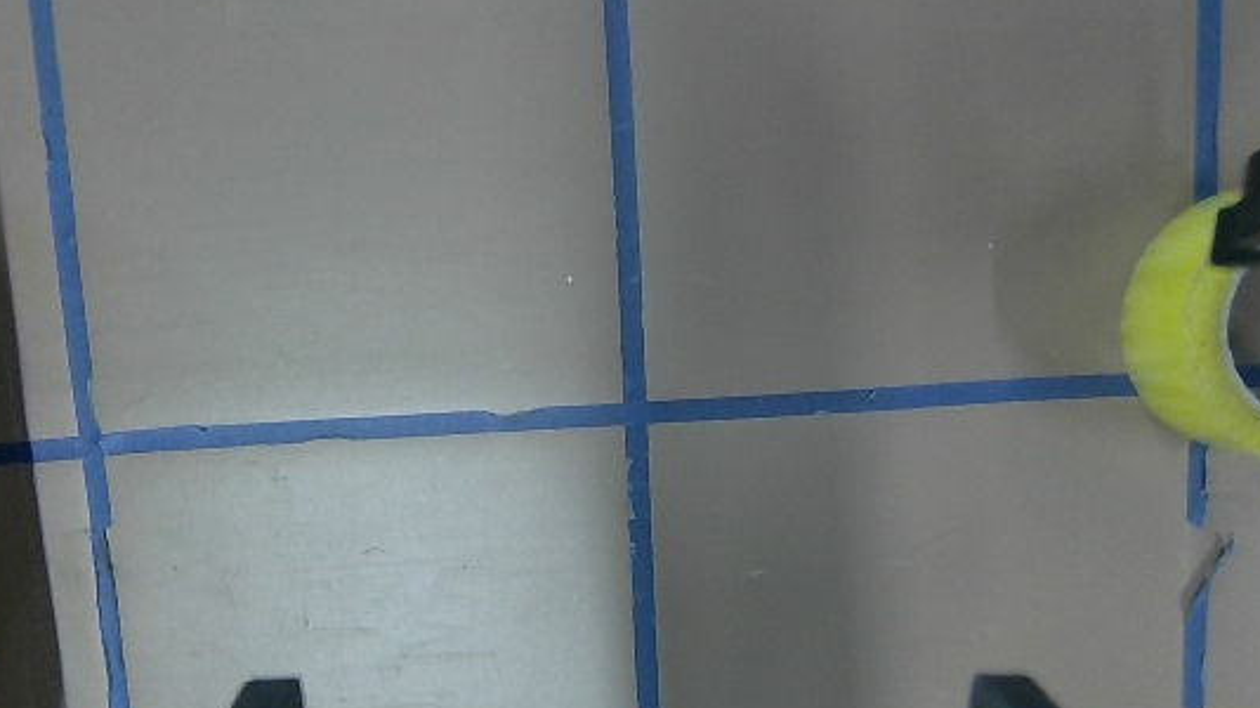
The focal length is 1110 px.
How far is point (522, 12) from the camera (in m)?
0.459
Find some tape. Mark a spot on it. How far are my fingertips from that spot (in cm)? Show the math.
Where the fingertips would meet: at (634, 705), depth ≈ 15.9 cm
Tape: at (1178, 300), depth ≈ 42.5 cm
Ahead = object depth − fingertip depth = 42.5 − 15.9 = 26.6 cm
Right of the fingertips ≈ 22.9 cm
Down from the fingertips ≈ -9.1 cm
Total distance = √(ahead² + right² + down²) = √(26.6² + 22.9² + (-9.1)²) = 36.3 cm
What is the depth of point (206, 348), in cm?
48.3
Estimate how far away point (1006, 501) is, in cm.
48.0
